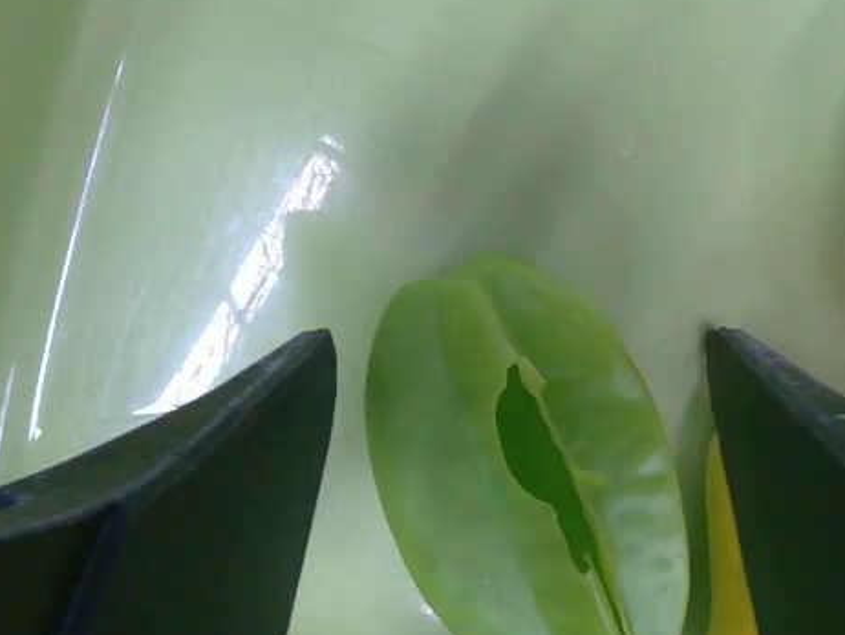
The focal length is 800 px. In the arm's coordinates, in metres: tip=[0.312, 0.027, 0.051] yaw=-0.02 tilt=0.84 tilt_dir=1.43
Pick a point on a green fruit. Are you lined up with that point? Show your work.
Green fruit: pixel (524, 471)
Spot straight below the gripper: (523, 351)
Offset right in the image ≈ -0.002 m
Offset up in the image ≈ -0.017 m
Image right, in the arm's axes = (cos(yaw), sin(yaw)) = (cos(-0.02), sin(-0.02)) = (1.000, -0.020)
Image up, in the arm's axes = (-sin(yaw), cos(yaw)) = (0.020, 1.000)
Move = offset right × image right + offset up × image up = -0.002 × (1.000, -0.020) + (-0.017) × (0.020, 1.000) = (-0.002, -0.017) m
New position = tip + move = (0.312, 0.027) + (-0.002, -0.017) = (0.310, 0.010) m
Distance to move = √((-0.002)² + (-0.017)²) = 0.017 m
Lined up (within 0.02 m)? 0.017 < 0.02, so yes
